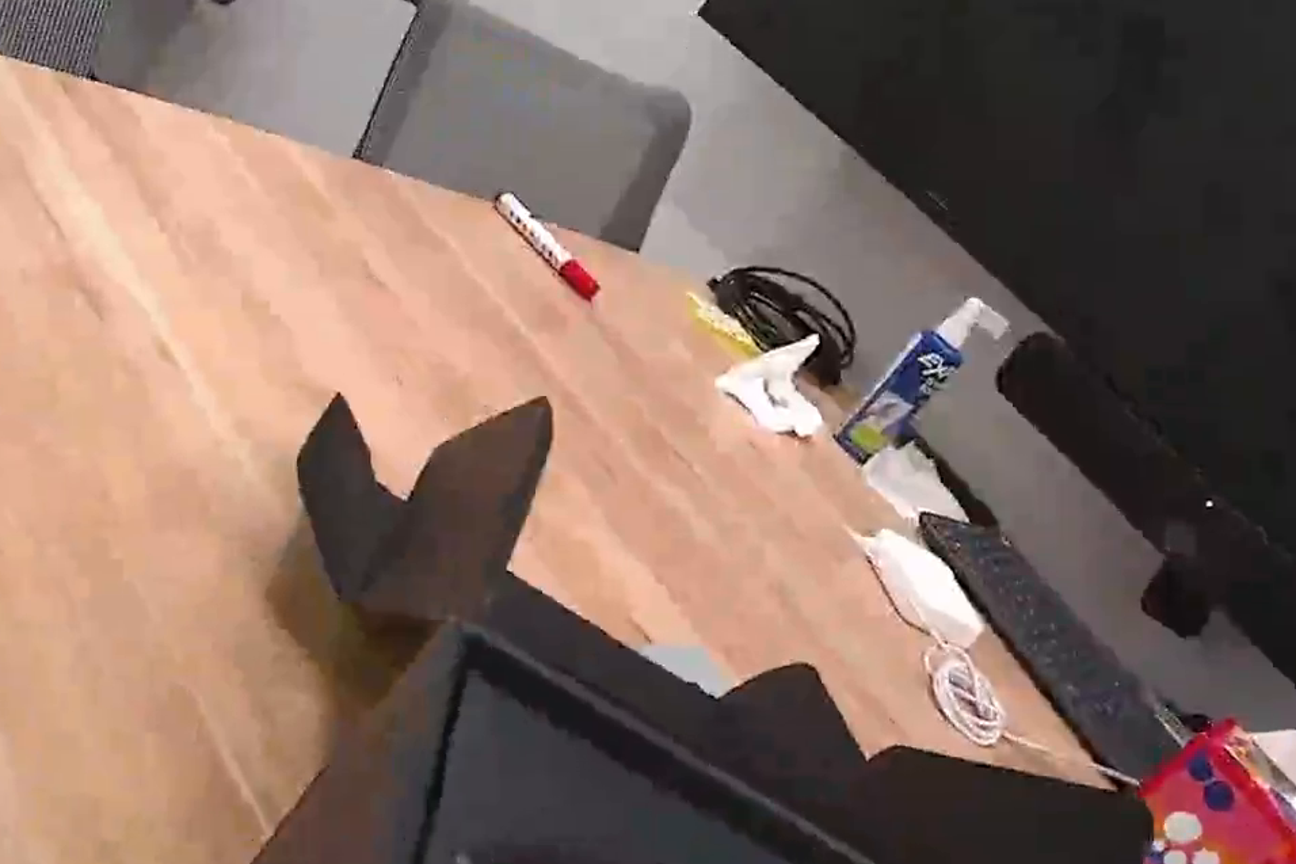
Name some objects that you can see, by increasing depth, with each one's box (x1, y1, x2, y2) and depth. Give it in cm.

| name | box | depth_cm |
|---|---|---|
| coiled white cable | [926, 642, 1007, 747] | 92.6 |
| black keyboard | [919, 514, 1188, 780] | 107.1 |
| crumpled white tissue | [714, 335, 824, 437] | 119.9 |
| blue spray bottle | [836, 297, 1007, 463] | 124.8 |
| coiled black cable | [706, 266, 857, 387] | 148.3 |

